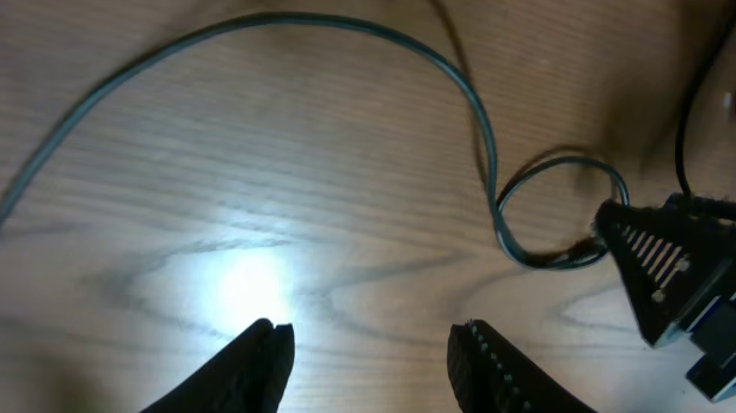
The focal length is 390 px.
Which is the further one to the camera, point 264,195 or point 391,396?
point 391,396

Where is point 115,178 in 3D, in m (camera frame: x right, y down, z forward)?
(-0.120, -0.013, 0.184)

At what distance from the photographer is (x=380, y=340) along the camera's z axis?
0.266 metres

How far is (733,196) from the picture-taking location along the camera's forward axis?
0.311 meters

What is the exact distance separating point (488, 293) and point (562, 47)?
0.166 meters

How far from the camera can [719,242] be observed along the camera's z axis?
16.1 centimetres

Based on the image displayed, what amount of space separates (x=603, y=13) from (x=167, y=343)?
1.034 feet

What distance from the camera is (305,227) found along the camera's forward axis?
0.719ft

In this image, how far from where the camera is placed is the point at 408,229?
0.782ft

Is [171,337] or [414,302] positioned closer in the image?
[171,337]

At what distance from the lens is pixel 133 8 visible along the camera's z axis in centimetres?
16.1

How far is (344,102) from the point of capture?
19.9 cm

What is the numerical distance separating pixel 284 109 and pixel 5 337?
0.603ft

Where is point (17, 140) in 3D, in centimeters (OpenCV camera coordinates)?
(-15.2, -2.9, 16.8)

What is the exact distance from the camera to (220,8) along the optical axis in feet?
0.555

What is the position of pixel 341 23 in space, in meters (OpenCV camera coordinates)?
(-0.013, -0.087, 0.184)

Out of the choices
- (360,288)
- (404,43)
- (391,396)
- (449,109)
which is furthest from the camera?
(391,396)

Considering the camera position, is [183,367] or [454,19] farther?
[183,367]

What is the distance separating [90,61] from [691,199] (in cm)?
33.3

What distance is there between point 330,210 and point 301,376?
0.396ft

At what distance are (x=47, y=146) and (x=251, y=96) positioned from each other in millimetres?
91

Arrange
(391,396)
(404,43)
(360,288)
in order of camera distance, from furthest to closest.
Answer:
(391,396) > (360,288) > (404,43)

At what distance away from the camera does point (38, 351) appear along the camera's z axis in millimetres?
205
